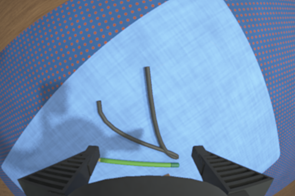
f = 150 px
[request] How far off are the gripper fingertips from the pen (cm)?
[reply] about 12.6 centimeters
